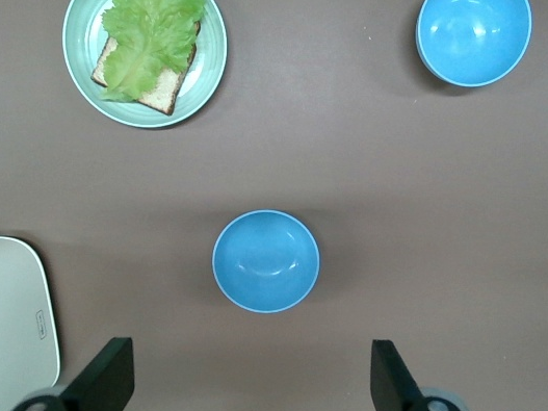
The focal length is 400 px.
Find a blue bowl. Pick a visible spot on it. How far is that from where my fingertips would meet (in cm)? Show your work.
Where the fingertips would meet: pixel (254, 348), depth: about 16.4 cm
Blue bowl: pixel (474, 20), depth: about 50.5 cm
Forward = object depth - fingertip depth = 50.5 - 16.4 = 34.1 cm
Right of the fingertips: about 25.6 cm
Down from the fingertips: about -28.4 cm
Distance = sqrt(forward^2 + right^2 + down^2) = sqrt(34.1^2 + 25.6^2 + (-28.4)^2) = 51.2 cm
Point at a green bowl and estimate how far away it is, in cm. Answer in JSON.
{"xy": [83, 34], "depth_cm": 50.0}
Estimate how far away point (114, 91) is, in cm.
49.4
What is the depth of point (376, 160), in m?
0.539
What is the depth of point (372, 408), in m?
0.598
